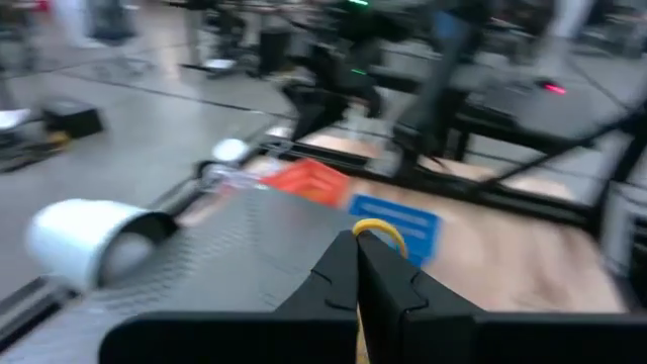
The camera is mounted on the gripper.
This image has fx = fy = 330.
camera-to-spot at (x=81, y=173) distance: 2373 millimetres
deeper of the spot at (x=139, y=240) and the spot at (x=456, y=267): the spot at (x=456, y=267)
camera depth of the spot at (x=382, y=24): 459 millimetres
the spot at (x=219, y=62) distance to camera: 4743 millimetres
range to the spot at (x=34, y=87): 3402 millimetres
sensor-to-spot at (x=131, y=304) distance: 289 millimetres
